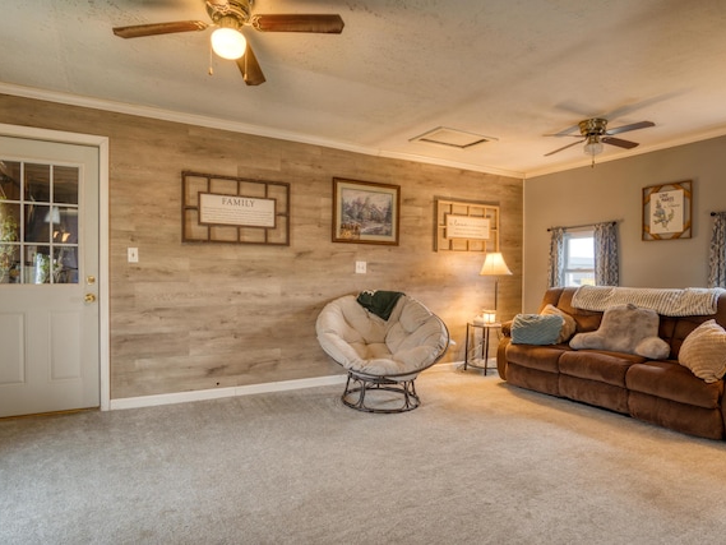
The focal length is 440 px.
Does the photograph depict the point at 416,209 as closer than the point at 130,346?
No

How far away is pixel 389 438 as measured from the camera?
2980mm

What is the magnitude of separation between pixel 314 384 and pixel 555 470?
94.8 inches

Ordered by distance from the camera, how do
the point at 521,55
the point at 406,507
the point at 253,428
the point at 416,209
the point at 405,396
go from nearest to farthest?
the point at 406,507 → the point at 521,55 → the point at 253,428 → the point at 405,396 → the point at 416,209

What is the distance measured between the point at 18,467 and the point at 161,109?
2714 mm

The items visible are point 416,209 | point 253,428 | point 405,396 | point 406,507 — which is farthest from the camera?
point 416,209

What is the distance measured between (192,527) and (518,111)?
3574 mm

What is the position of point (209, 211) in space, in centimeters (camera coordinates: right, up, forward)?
(-134, 54, 388)

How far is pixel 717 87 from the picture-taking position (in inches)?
122

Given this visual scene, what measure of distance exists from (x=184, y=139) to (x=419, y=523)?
3401 mm

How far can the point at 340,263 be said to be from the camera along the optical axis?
14.9 ft

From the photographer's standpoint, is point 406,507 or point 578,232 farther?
point 578,232

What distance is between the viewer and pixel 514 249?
19.1 feet

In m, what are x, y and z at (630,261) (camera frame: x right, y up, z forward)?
(2.86, 0.12, 4.71)

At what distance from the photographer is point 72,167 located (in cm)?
345

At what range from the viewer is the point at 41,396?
3380mm

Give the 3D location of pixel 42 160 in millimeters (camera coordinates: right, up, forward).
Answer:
(-2419, 849, 3350)

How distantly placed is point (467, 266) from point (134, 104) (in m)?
3.83

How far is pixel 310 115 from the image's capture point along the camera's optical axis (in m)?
3.76

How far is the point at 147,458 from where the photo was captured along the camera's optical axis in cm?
265

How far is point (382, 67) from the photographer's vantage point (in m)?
2.84

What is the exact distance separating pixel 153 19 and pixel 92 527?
2.51 m

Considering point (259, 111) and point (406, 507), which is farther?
point (259, 111)
